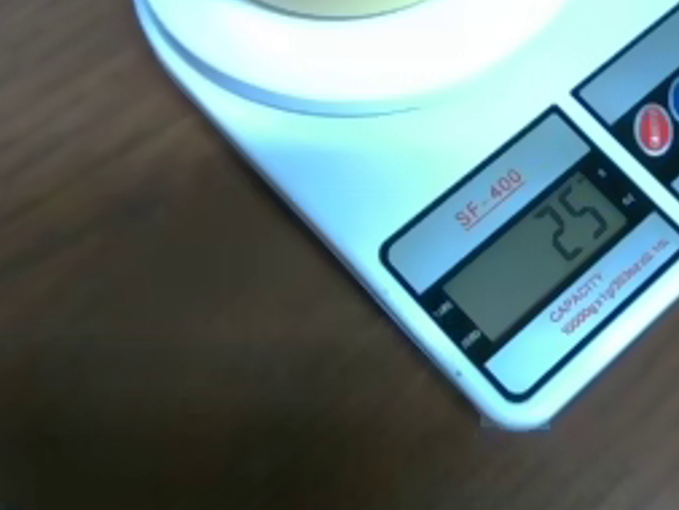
Prompt: The surface at 52,46 and the surface at 162,36: distance?
A. 53 millimeters B. 100 millimeters
Response: A

Prompt: Checking: how far is the surface at 49,264 from my camera right now?
A. 1193 millimeters B. 269 millimeters C. 566 millimeters
Response: B

Prompt: If I'm looking through this camera, how far away is the surface at 677,328?
A. 113 millimeters B. 230 millimeters
Response: B

Prompt: How much is the distance from the surface at 60,140 to the surface at 14,191?
A. 21 millimeters B. 34 millimeters
Response: A

Prompt: Checking: how far is the surface at 52,46 from my camera right now?
A. 529 millimeters B. 921 millimeters C. 304 millimeters D. 1604 millimeters
Response: C

Prompt: Please tell me the depth of the surface at 503,178 as seen from the camera.
A. 235 millimeters B. 388 millimeters
Response: A

Prompt: Would the surface at 60,140 be more than 140 millimeters from the camera in this shot?
A. No B. Yes
Response: B

Prompt: What's the range from the camera to the surface at 162,36?
A. 419 millimeters B. 270 millimeters
Response: B

